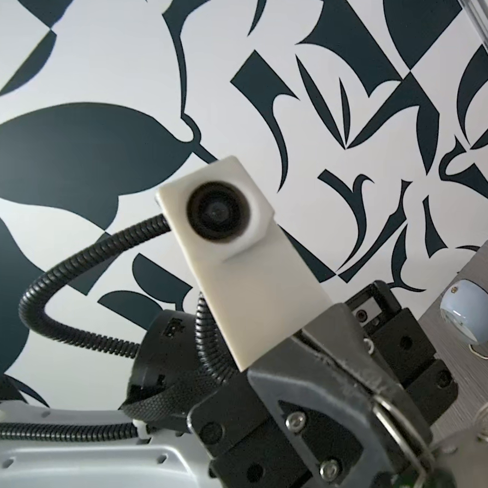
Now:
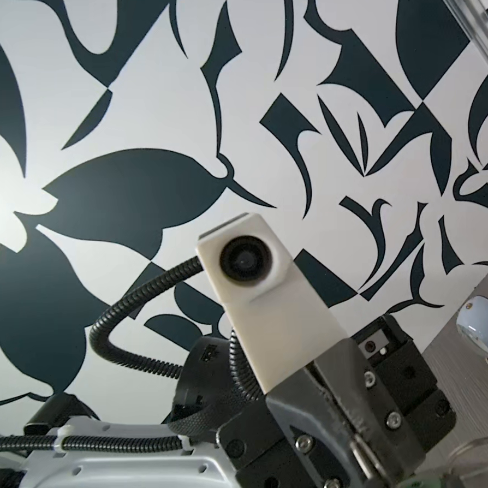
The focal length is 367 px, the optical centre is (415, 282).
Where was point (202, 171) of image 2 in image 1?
[164, 132]
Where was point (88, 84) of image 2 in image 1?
[27, 23]
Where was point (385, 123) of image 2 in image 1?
[369, 92]
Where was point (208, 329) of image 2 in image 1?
[170, 307]
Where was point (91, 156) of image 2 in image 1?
[32, 107]
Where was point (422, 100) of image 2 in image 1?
[410, 70]
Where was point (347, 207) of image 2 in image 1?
[326, 181]
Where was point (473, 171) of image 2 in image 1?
[460, 149]
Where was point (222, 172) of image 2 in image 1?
[188, 136]
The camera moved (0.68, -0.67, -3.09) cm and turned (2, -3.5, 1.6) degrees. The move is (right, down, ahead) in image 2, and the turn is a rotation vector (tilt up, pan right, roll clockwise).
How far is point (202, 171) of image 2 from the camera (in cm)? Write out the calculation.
In image 1: (164, 132)
Lens distortion: small, but non-square pixels can throw off triangulation
Depth by eye ≈ 58.5 cm
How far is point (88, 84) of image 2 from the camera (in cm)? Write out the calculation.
In image 1: (27, 23)
Lens distortion: small, but non-square pixels can throw off triangulation
Depth by eye ≈ 51.0 cm
